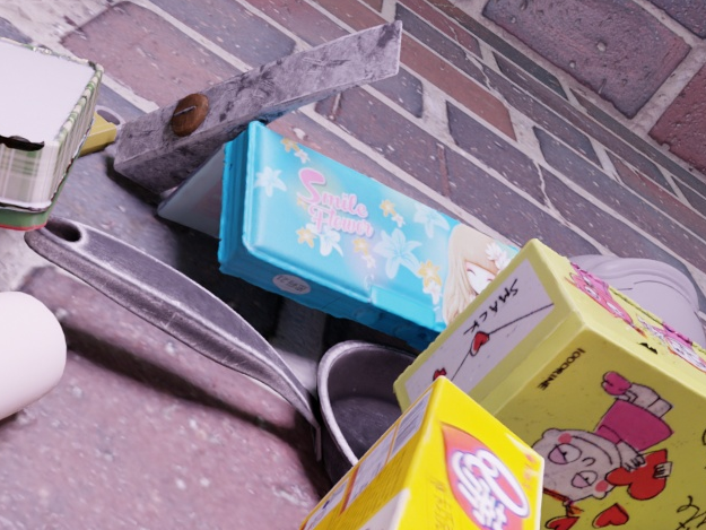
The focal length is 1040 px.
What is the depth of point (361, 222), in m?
0.617
